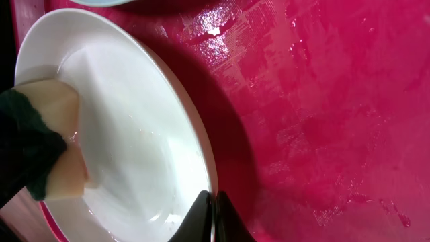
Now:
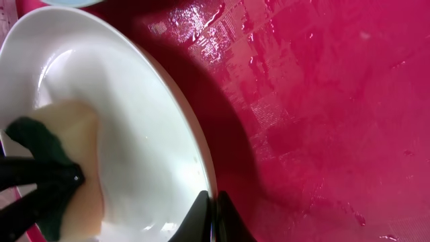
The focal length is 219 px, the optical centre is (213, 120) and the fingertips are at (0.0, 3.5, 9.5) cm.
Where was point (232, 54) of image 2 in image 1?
[271, 40]
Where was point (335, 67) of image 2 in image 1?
[389, 54]
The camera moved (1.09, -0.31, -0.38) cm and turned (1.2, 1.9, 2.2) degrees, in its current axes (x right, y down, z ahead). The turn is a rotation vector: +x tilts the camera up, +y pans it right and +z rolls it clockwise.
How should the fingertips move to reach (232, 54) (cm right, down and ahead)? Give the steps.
Match in image 1: (271, 40)
Lens distortion: small
With the camera's turn undone = (271, 40) rotated by (-1.2, -1.9, -2.2) degrees = (260, 44)
Shift in x = 260 - 232 = 28 px
Pixels from centre = 260 - 213 = 47 px
Depth = (focal length * move right - pixels from centre * move ahead) / shift = (219 * 1.09 - 47 * (-0.38)) / 28 = (238.71 - (-17.86)) / 28 = 256.57 / 28 = 9.2 cm
Right of the camera = (x - centre x) * depth / focal length = (232 - 213) * 9.2 / 219 = 0.8 cm
Down from the camera = (y - centre y) * depth / focal length = (54 - 120) * 9.2 / 219 = -2.8 cm
From the fingertips = (right, down, depth) - fingertips = (0.8, -2.8, 9.2) - (0.0, 3.5, 9.5) = (0.8, -6.3, -0.3) cm
Would the fingertips close on that exact spot? no
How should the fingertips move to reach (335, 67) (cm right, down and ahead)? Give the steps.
Match in image 1: (389, 54)
Lens distortion: small
With the camera's turn undone = (389, 54) rotated by (-1.2, -1.9, -2.2) degrees = (374, 54)
Shift in x = 374 - 335 = 39 px
Pixels from centre = 374 - 213 = 161 px
Depth = (focal length * move right - pixels from centre * move ahead) / shift = (219 * 1.09 - 161 * (-0.38)) / 39 = (238.71 - (-61.18)) / 39 = 299.89 / 39 = 7.7 cm
Right of the camera = (x - centre x) * depth / focal length = (335 - 213) * 7.7 / 219 = 4.3 cm
Down from the camera = (y - centre y) * depth / focal length = (67 - 120) * 7.7 / 219 = -1.9 cm
From the fingertips = (right, down, depth) - fingertips = (4.3, -1.9, 7.7) - (0.0, 3.5, 9.5) = (4.3, -5.4, -1.8) cm
Would the fingertips close on that exact spot? no
